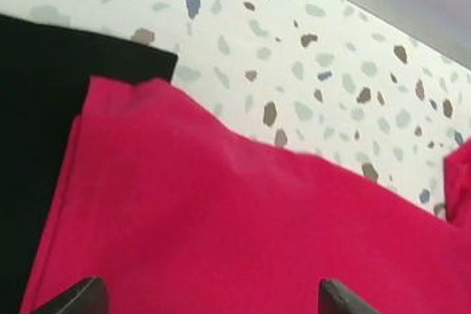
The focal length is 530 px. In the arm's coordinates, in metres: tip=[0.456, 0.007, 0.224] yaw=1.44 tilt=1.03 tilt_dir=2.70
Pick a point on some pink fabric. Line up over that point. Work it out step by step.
Pink fabric: at (211, 230)
Going straight down, the gripper lands at: (73, 274)
Error right in the picture ≈ 0.096 m
Error up in the picture ≈ 0.031 m
Picture right, in the arm's axes = (cos(yaw), sin(yaw)) = (cos(1.44), sin(1.44)) = (0.130, 0.991)
Picture up, in the arm's axes = (-sin(yaw), cos(yaw)) = (-0.991, 0.130)
Move = error right × picture right + error up × picture up = 0.096 × (0.130, 0.991) + 0.031 × (-0.991, 0.130) = (-0.018, 0.099) m
Target = tip + move = (0.456, 0.007) + (-0.018, 0.099) = (0.438, 0.106) m
Distance to move = √((-0.018)² + 0.099²) = 0.101 m
Already lined up (within 0.02 m)? 0.101 ≥ 0.02, so no
